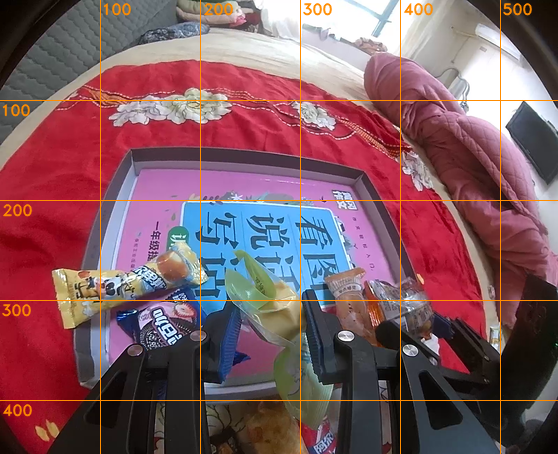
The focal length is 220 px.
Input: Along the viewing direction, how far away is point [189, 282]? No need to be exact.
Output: 0.15 meters
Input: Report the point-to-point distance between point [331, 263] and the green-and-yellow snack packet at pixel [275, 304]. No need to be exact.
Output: 0.12 meters
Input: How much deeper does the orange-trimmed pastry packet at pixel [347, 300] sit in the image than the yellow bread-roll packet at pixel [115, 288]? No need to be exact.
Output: 0.06 meters
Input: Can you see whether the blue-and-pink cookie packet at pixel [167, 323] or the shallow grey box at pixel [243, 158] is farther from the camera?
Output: the shallow grey box
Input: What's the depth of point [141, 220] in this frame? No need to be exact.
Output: 0.18 meters
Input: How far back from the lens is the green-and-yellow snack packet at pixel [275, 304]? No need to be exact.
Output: 0.10 meters
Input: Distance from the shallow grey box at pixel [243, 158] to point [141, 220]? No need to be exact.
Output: 0.13 meters
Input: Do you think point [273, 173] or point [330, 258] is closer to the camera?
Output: point [330, 258]
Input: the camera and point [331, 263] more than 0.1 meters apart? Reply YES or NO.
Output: YES
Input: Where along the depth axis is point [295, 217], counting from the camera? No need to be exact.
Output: 0.23 meters
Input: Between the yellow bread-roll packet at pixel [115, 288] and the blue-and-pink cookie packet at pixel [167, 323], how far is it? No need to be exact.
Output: 0.04 meters
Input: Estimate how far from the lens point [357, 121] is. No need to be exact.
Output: 0.40 meters
